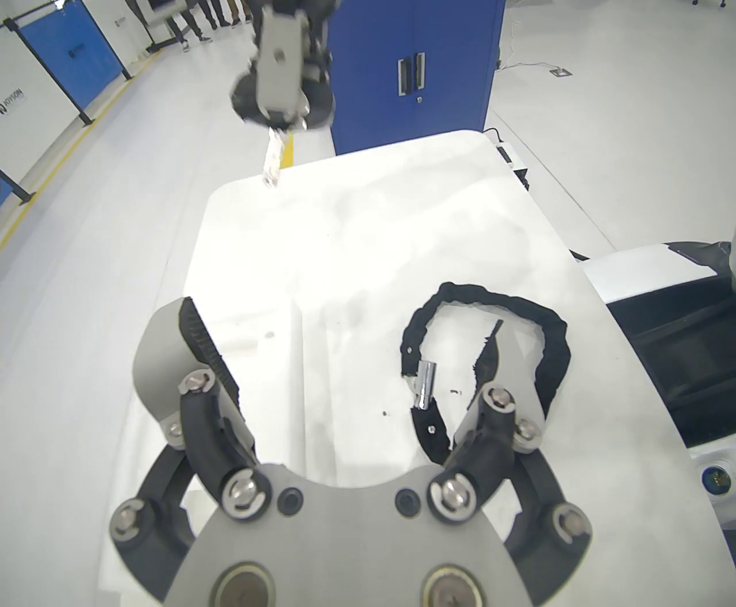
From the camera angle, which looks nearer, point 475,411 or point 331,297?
point 475,411

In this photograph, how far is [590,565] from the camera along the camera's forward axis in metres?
0.209

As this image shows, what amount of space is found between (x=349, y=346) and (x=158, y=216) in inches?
72.02

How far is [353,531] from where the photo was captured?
5.2 centimetres

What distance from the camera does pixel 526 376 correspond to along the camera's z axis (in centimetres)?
9.6

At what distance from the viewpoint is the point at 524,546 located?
61mm

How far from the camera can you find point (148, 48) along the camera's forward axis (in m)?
3.829

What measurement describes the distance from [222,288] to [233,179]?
5.099 ft

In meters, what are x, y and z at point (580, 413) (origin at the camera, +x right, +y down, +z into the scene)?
(0.237, 0.110, 0.273)

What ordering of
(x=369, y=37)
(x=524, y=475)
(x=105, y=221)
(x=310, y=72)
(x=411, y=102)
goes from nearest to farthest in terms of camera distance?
1. (x=524, y=475)
2. (x=310, y=72)
3. (x=369, y=37)
4. (x=411, y=102)
5. (x=105, y=221)

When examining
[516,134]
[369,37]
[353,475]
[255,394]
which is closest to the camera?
[353,475]

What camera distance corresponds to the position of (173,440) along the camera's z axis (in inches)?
3.11

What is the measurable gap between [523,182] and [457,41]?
2.345ft

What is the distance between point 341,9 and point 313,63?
3.025 ft

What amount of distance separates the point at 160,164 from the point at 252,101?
8.145 feet

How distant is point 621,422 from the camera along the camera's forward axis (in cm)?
26.0

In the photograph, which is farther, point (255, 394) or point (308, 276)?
point (308, 276)

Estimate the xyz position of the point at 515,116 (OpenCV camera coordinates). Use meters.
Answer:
(1.004, -1.174, 1.613)

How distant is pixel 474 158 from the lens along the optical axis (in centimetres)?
51.3

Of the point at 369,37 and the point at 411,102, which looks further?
the point at 411,102

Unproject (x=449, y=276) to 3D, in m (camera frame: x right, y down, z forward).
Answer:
(0.140, -0.045, 0.391)

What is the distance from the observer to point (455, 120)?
1.044m

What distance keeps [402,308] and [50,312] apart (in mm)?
1956
